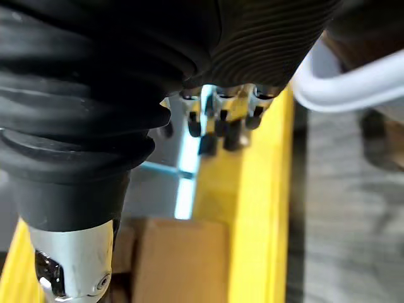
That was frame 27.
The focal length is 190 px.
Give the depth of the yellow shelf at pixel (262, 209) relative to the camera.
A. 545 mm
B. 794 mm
A. 545 mm
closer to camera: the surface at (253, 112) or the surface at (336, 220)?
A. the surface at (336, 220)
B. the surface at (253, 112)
B. the surface at (253, 112)
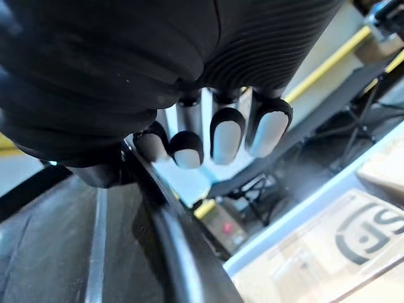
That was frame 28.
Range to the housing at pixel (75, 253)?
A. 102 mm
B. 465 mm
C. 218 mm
A. 102 mm
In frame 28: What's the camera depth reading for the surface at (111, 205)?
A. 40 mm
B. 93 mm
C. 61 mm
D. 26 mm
B. 93 mm
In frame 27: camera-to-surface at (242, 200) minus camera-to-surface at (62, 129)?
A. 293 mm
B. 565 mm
B. 565 mm
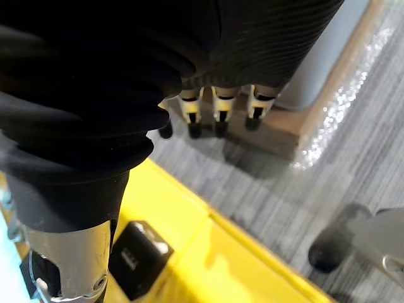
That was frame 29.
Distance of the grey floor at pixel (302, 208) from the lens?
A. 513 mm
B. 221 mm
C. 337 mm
A. 513 mm
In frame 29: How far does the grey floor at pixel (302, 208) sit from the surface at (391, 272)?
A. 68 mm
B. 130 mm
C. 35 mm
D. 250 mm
D. 250 mm
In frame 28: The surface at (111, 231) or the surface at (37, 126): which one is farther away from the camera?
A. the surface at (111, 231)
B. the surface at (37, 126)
A. the surface at (111, 231)
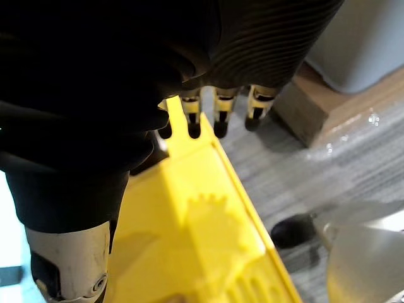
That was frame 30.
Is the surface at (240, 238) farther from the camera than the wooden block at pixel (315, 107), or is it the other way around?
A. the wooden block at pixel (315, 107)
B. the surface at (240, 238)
A. the wooden block at pixel (315, 107)
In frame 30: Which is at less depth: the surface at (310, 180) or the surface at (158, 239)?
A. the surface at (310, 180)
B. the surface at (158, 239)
B. the surface at (158, 239)
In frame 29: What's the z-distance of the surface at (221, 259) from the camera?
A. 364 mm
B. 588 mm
A. 364 mm
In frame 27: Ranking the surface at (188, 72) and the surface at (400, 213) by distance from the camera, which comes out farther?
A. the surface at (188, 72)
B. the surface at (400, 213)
B. the surface at (400, 213)
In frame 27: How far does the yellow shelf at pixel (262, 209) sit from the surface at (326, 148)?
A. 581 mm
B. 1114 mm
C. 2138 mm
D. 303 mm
D. 303 mm
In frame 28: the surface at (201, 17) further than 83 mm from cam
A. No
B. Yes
A. No
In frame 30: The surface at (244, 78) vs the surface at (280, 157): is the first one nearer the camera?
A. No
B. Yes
B. Yes
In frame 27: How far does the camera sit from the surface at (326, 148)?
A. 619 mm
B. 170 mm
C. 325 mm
A. 619 mm
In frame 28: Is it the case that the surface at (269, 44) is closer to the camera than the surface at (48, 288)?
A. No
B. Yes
B. Yes
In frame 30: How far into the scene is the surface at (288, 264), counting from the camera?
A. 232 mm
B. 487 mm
B. 487 mm
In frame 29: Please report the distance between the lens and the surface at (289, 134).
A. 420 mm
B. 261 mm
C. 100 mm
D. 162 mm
A. 420 mm
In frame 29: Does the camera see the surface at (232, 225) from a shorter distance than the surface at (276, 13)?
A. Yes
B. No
B. No
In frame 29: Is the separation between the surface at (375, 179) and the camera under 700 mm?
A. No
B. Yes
B. Yes
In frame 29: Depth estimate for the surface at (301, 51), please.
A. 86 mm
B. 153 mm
A. 86 mm
